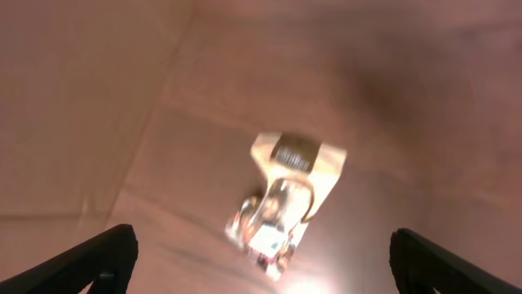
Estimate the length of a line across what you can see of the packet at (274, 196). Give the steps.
Physical size ~ 21.2 cm
Edges: (244, 250), (308, 139)
Size in the image = sqrt((308 - 244)**2 + (250 - 139)**2) = 128 px
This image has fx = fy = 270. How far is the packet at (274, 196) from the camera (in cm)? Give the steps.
Depth = focal length * physical size / size in the image = 270 * 21.2 / 128 = 44.7 cm
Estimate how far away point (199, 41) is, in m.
0.57
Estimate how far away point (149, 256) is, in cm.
50.1
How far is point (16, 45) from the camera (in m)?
0.34
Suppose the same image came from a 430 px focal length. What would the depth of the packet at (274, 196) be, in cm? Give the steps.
Depth = focal length * physical size / size in the image = 430 * 21.2 / 128 = 71.2 cm
